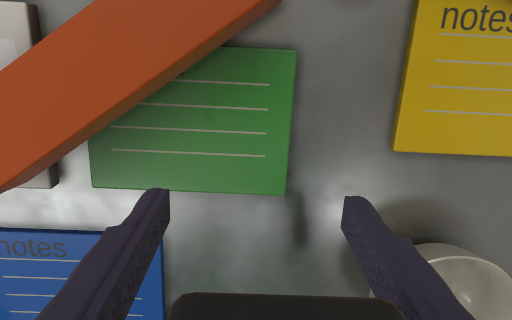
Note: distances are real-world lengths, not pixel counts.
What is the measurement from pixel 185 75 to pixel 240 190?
0.095m

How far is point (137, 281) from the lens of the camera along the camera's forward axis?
11.8 cm

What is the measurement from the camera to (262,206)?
0.287 meters

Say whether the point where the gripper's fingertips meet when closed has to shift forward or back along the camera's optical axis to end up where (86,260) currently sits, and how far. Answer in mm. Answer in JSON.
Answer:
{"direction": "back", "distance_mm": 61}

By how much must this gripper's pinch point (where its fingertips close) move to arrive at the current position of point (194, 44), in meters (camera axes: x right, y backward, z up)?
(-0.034, -0.026, 0.086)

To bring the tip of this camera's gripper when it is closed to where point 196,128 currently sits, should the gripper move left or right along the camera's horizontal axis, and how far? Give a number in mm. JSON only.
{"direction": "left", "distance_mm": 44}

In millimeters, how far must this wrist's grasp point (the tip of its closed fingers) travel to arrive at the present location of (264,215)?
125

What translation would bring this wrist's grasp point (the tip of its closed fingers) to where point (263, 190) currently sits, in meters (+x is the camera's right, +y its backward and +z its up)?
(0.005, -0.107, -0.001)

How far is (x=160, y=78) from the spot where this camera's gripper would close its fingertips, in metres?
0.099

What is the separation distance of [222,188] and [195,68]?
0.300 ft

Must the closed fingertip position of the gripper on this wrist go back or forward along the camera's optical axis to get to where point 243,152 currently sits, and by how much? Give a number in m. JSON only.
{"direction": "forward", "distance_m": 0.098}

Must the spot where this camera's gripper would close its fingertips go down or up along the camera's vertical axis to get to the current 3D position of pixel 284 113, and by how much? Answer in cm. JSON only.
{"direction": "up", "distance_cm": 5.6}

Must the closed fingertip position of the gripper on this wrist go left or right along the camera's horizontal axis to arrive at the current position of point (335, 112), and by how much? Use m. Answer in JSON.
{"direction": "right", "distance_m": 0.059}

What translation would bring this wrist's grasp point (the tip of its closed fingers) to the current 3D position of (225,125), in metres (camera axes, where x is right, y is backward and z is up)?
(-0.023, -0.091, 0.048)

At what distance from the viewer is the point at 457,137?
264 mm

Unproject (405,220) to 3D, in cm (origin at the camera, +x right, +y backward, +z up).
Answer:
(12.4, -29.3, -5.0)

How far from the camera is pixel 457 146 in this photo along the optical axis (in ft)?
0.873

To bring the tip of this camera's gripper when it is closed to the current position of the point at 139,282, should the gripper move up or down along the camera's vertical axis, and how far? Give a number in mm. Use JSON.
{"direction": "down", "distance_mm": 18}

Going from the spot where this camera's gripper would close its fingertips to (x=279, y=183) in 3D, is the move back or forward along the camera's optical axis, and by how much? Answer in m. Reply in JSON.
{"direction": "forward", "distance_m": 0.106}

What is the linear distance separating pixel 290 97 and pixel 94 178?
160 millimetres
